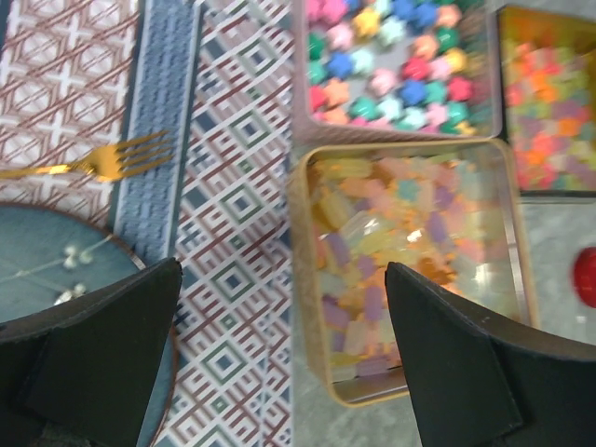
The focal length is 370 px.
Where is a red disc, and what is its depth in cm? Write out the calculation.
Position in the image: (584, 269)
Edges: (584, 250), (584, 302)
Span in the image = 302 - 250 = 52 px
Actual span: about 5.4 cm
Depth = focal length * actual span / span in the image = 370 * 5.4 / 52 = 38.4 cm
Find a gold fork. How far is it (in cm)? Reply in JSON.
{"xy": [127, 158], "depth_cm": 27.1}
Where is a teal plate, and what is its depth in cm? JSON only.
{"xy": [54, 255], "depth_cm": 24.3}
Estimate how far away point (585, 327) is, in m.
0.376
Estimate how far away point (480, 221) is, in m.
0.333
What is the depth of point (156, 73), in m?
0.283
